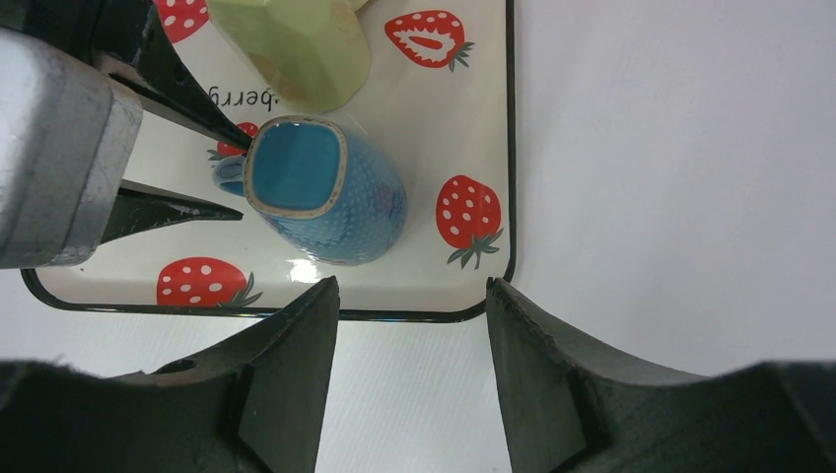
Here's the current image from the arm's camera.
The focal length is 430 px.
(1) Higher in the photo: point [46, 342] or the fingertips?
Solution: the fingertips
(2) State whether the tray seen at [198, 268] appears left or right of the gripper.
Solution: left
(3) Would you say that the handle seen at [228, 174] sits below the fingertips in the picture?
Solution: no
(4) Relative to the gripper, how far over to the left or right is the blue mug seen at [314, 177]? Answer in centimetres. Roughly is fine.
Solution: left by 5 cm
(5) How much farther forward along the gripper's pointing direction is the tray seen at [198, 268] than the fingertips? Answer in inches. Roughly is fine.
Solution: 4 in
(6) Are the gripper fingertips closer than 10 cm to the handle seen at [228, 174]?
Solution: no
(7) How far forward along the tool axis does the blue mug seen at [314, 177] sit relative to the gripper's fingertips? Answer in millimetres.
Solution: 65 mm
